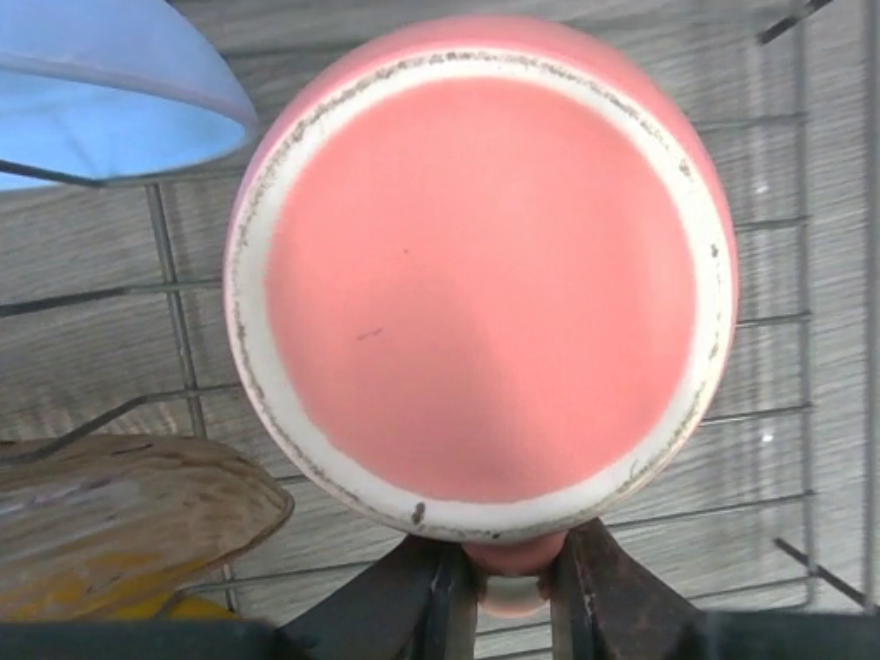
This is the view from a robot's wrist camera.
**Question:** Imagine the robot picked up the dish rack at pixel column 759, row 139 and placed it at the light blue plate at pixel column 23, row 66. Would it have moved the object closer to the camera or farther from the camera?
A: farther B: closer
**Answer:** B

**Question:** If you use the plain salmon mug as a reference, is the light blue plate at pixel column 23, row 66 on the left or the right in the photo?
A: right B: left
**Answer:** B

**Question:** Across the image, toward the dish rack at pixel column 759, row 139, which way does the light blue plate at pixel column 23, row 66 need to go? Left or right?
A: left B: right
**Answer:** B

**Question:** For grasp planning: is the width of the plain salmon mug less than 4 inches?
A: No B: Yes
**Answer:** B

